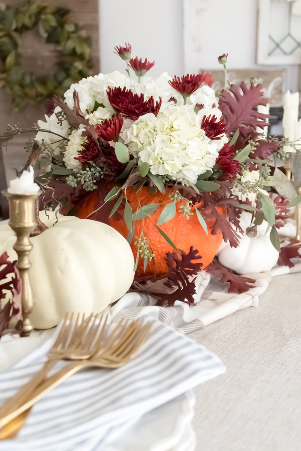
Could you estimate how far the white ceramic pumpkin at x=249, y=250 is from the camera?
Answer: About 125.7 cm
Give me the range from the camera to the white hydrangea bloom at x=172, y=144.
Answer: About 106.8 cm
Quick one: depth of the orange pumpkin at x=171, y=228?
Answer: About 114.5 cm
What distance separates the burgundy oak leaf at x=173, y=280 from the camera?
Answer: About 111.4 cm
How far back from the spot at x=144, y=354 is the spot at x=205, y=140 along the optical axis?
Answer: About 29.0 cm
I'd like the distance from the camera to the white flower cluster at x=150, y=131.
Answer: About 108.5 cm
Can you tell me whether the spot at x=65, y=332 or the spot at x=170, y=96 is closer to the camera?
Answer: The spot at x=65, y=332
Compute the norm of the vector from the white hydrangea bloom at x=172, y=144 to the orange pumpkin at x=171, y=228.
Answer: About 16.2 cm
